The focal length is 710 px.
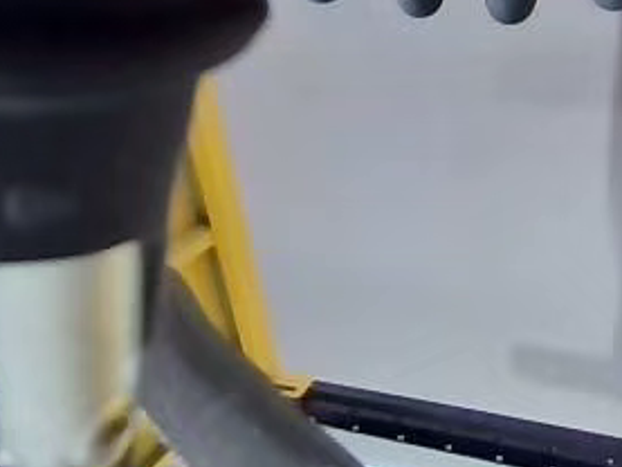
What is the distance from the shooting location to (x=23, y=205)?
6.4 cm

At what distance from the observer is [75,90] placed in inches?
2.32

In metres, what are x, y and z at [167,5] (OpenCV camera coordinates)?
(-0.011, -0.019, 0.059)

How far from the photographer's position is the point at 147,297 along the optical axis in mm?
78

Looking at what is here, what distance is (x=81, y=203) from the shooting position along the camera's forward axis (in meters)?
0.07

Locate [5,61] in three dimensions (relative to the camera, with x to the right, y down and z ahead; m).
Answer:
(-0.022, -0.013, 0.056)

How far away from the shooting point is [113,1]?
5.7 centimetres

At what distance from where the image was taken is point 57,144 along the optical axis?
0.06 m

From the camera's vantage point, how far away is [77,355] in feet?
0.25

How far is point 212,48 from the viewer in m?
0.06

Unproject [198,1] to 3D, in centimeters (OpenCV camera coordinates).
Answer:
(-0.9, -2.0, 6.1)

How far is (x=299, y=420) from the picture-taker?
0.25 metres
